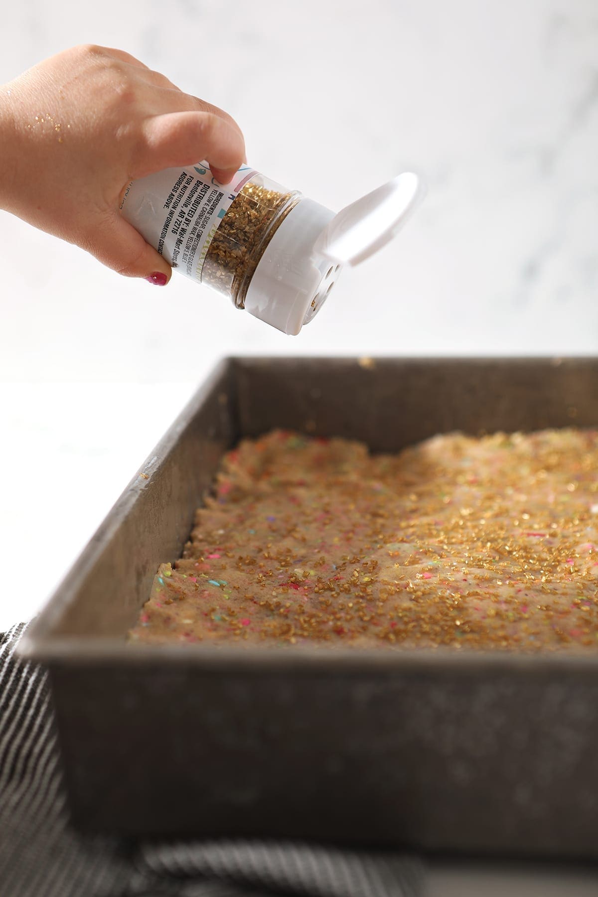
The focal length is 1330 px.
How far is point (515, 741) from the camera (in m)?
0.427
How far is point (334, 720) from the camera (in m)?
0.428
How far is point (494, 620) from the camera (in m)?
0.524
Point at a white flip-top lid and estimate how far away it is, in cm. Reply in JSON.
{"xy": [325, 250], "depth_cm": 49.7}
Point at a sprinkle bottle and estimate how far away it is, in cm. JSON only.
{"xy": [263, 235], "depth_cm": 50.9}
